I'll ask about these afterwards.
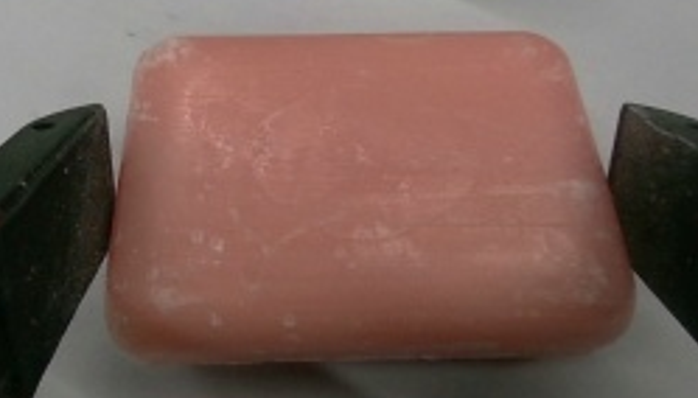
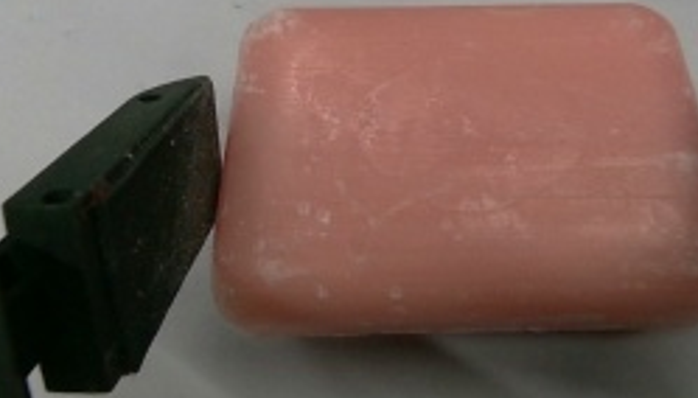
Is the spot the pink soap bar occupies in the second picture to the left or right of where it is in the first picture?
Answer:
right
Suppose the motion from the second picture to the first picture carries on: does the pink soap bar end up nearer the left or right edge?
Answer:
left
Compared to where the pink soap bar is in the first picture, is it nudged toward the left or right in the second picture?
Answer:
right
